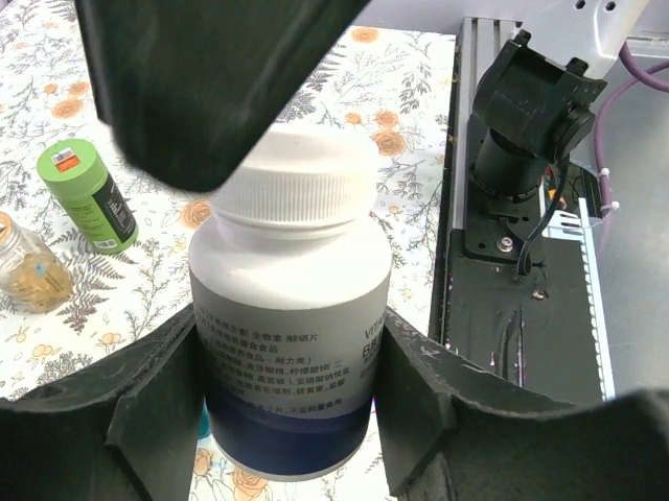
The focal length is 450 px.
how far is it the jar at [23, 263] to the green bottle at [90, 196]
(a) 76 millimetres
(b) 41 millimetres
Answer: (a)
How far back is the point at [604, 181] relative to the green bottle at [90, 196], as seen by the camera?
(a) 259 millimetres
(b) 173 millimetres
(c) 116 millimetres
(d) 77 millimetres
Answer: (c)
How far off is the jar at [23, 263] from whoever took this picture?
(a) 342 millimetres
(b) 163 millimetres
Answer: (a)
